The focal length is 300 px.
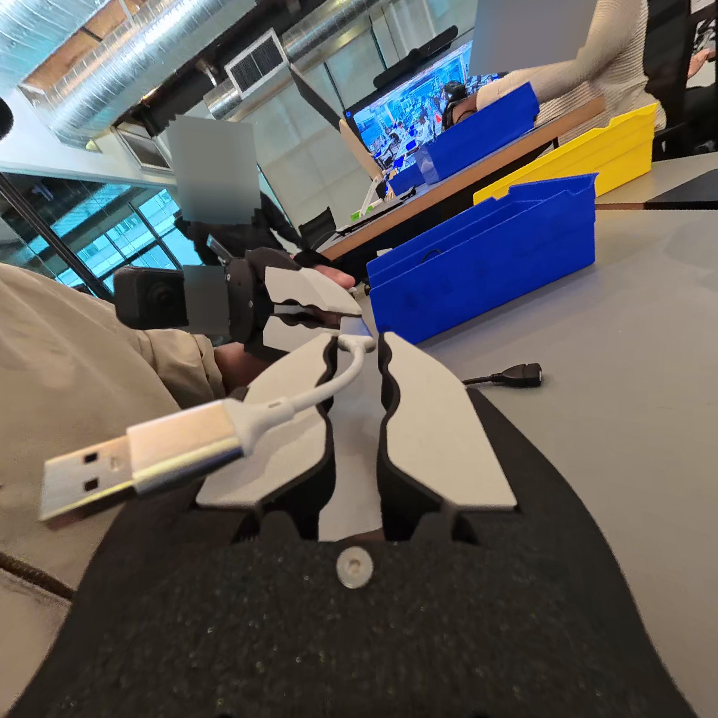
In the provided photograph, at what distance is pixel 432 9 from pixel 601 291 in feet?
17.87

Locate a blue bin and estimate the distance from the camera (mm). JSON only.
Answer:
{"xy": [485, 272], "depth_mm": 378}

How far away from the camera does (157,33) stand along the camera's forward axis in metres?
2.46

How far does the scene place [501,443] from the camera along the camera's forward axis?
0.250ft

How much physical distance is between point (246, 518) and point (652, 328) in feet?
1.09

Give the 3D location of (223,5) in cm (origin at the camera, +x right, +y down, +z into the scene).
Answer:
(-110.3, -287.5, 245.2)

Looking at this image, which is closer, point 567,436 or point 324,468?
point 324,468

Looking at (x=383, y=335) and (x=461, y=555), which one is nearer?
(x=461, y=555)

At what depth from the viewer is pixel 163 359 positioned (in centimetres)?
40.9

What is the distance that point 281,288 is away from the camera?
0.752ft

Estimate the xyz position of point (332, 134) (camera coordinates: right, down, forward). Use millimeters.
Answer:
(-384, -3270, 4393)

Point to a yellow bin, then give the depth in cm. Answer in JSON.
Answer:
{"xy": [582, 155], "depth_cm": 53.3}

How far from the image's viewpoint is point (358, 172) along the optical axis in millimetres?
4565

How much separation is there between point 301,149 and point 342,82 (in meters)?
0.99

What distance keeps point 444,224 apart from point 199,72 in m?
4.92

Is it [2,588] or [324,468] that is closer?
[324,468]

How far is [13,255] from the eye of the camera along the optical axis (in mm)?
3162

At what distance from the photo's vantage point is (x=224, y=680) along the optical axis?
38mm

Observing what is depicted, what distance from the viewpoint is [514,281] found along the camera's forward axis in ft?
1.27
